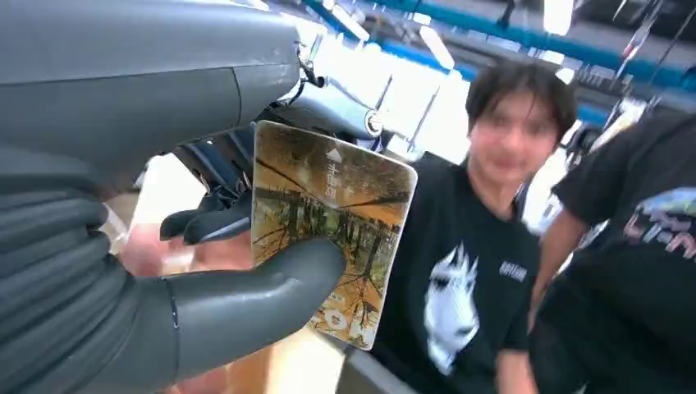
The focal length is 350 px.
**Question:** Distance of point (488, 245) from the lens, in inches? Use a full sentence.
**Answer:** From where the picture was taken, point (488, 245) is about 23.9 in away.

